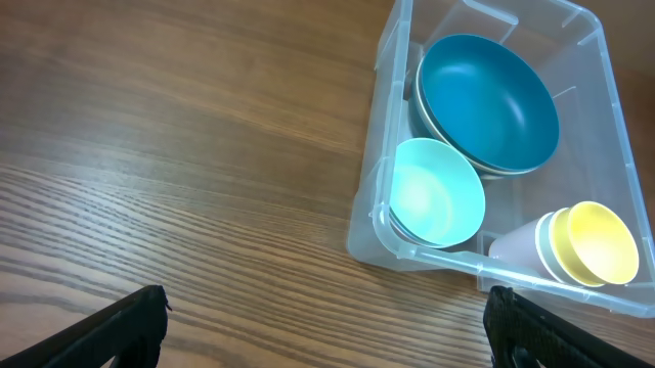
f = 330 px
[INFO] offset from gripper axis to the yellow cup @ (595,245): 9.5 in to the right and 4.3 in down
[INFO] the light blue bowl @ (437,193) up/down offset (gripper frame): 4.4 in down
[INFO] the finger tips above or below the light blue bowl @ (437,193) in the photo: below
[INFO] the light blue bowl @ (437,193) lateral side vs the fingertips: right
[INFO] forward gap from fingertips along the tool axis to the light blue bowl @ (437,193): 11.0 in
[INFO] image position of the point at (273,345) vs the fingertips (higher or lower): lower
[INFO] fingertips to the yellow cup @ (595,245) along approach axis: 6.9 in
